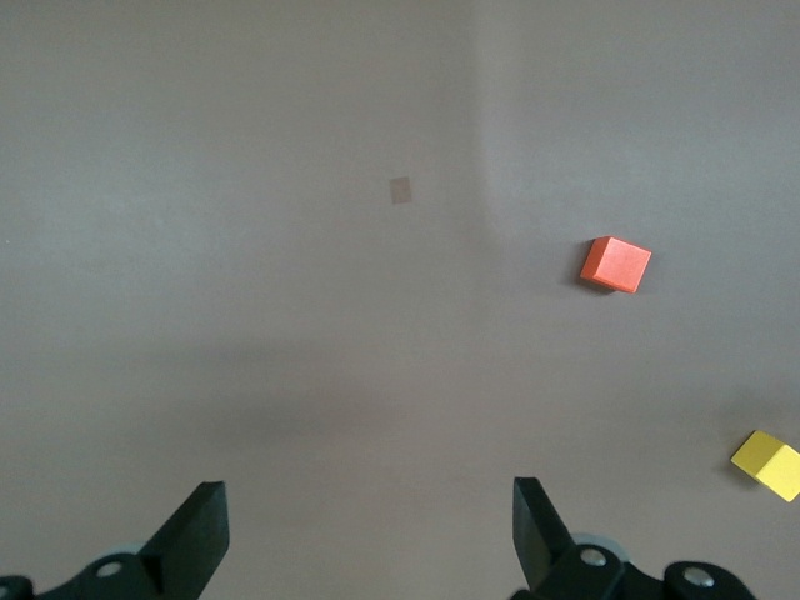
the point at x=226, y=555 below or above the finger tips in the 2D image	below
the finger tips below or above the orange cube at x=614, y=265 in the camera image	below
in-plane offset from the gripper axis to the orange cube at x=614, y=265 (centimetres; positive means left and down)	-23.9, -7.4
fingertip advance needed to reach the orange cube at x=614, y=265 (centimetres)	37.0
